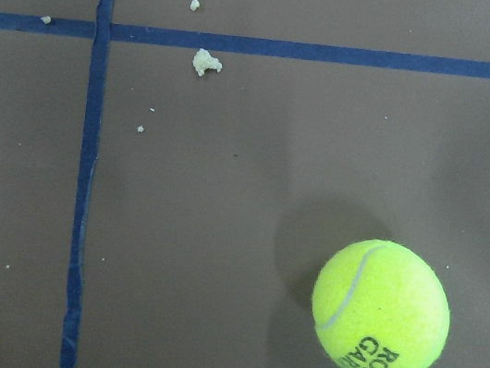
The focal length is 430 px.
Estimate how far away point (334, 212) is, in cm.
24.9
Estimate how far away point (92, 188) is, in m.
0.243
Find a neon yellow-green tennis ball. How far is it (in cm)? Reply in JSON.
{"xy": [381, 312], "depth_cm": 18.8}
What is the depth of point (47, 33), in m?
0.242
